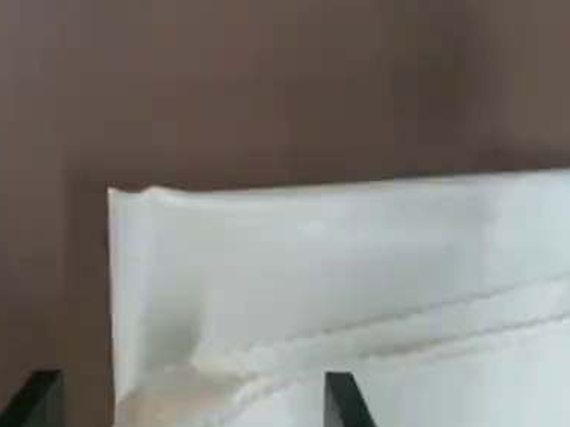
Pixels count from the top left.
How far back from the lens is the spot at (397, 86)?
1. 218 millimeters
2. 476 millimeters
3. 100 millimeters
1
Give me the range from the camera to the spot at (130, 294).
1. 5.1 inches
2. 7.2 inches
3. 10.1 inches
2
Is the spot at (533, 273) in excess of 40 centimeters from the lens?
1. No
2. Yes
1
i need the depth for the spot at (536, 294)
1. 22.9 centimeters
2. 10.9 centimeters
1
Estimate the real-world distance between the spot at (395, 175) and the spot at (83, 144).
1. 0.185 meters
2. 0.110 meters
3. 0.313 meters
2
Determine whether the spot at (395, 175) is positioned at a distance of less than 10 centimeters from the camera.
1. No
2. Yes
1
